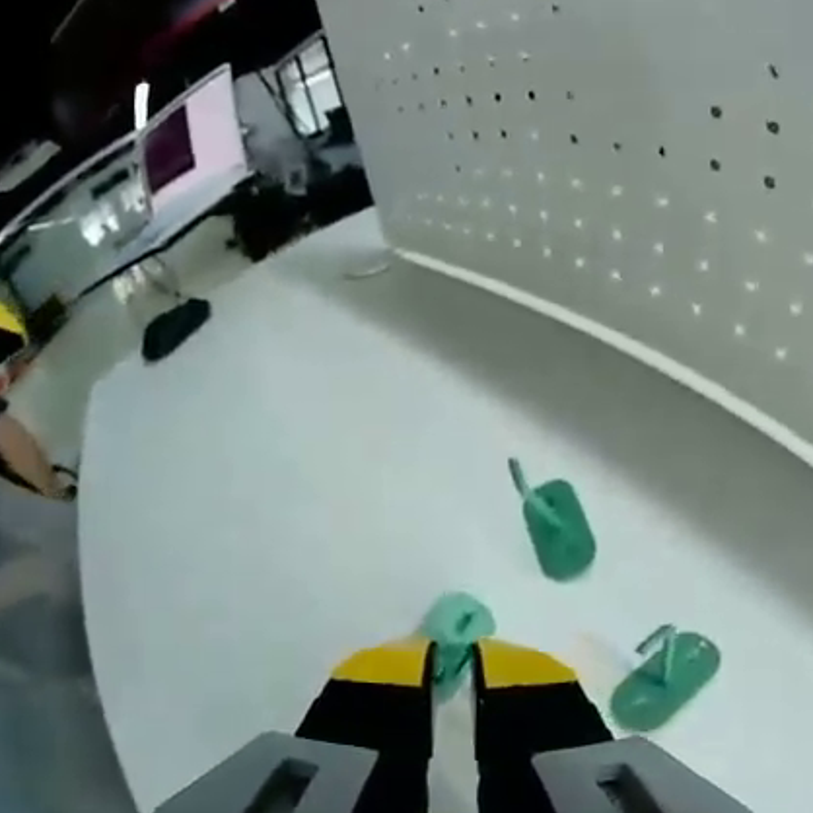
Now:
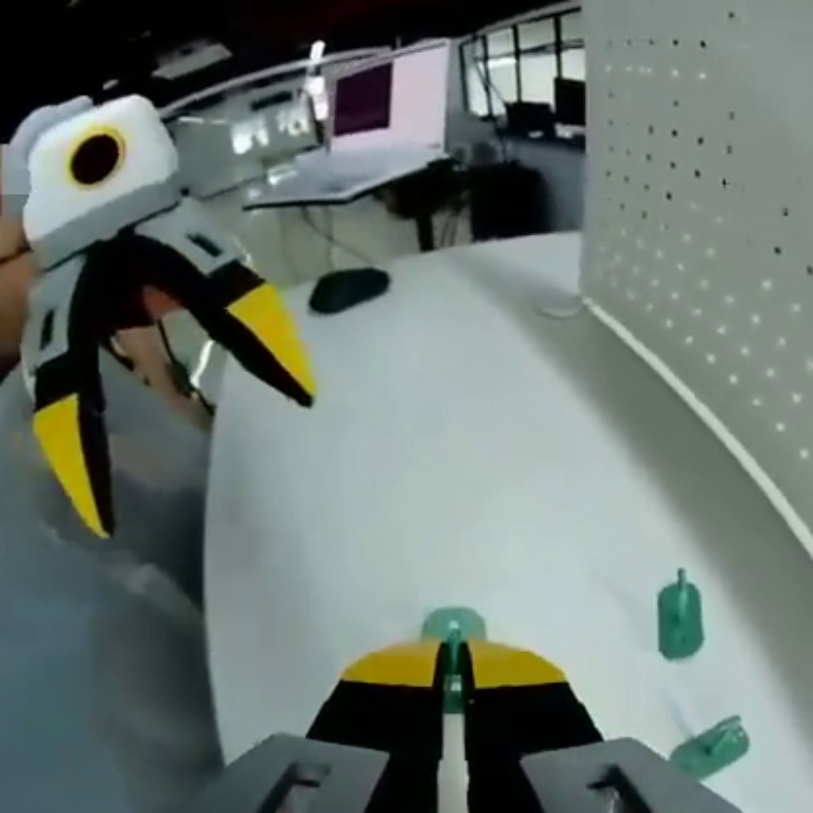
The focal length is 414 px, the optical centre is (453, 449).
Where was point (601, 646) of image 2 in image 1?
[467, 589]
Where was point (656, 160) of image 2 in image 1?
[402, 81]
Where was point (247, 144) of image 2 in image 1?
[100, 234]
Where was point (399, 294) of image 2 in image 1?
[222, 314]
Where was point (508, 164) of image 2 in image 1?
[344, 171]
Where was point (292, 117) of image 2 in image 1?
[134, 194]
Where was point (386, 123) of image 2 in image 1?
[192, 163]
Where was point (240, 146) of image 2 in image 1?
[93, 238]
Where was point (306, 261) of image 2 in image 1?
hidden
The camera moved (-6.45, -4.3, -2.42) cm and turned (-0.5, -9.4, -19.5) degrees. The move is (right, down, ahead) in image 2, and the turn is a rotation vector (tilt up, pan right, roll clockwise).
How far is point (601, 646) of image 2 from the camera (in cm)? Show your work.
Same point in image 1: (467, 589)
Lens distortion: too large to triangulate
Depth by eye ≈ 18.7 cm
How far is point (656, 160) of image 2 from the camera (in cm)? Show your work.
Same point in image 1: (402, 81)
Lens distortion: too large to triangulate
Depth by eye ≈ 22.8 cm
